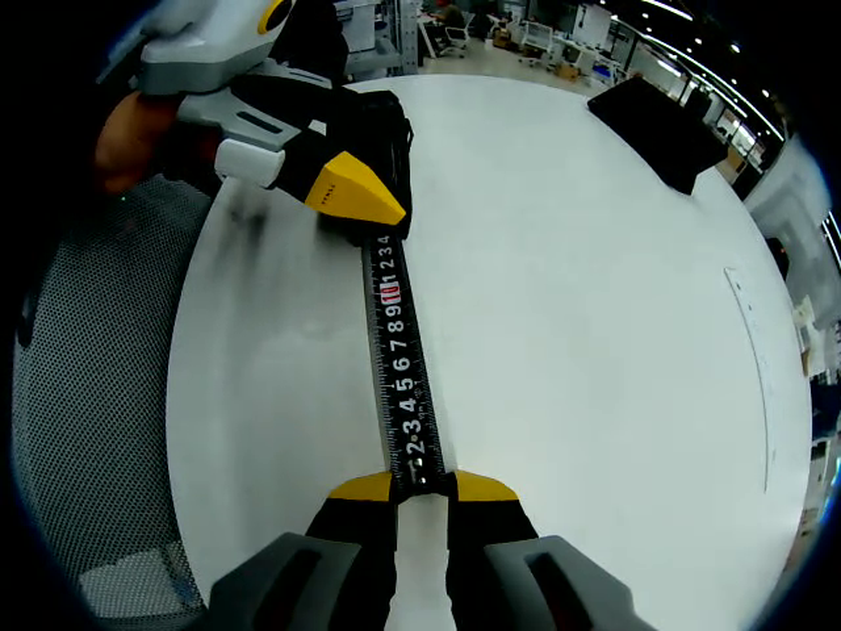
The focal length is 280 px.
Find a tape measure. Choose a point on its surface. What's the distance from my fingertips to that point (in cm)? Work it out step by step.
Where the fingertips would meet: pixel (432, 462), depth ≈ 12.5 cm
Tape measure: pixel (401, 384), depth ≈ 12.3 cm
Ahead = object depth − fingertip depth = 12.3 − 12.5 = -0.2 cm
Right of the fingertips ≈ -1.4 cm
Down from the fingertips ≈ -3.9 cm
Total distance = √(ahead² + right² + down²) = √((-0.2)² + (-1.4)² + (-3.9)²) = 4.1 cm
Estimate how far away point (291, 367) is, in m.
0.147
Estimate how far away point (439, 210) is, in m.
0.186
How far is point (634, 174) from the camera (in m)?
0.216
